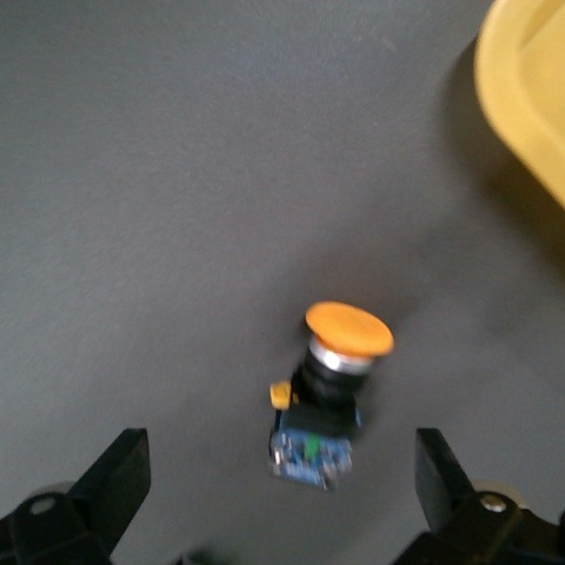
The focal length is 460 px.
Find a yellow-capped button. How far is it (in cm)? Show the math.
Position in the image: (345, 328)
Edge pixels: (306, 316), (392, 345)
Size in pixels = √((392 - 306)² + (345 - 316)²) = 91 px
Physical size ≈ 3.9 cm
Distance = focal length × physical size / size in pixels = 460 × 3.9 / 91 = 19.7 cm
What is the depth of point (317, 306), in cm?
20.8
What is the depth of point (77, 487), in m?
0.116
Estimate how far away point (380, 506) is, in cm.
24.3
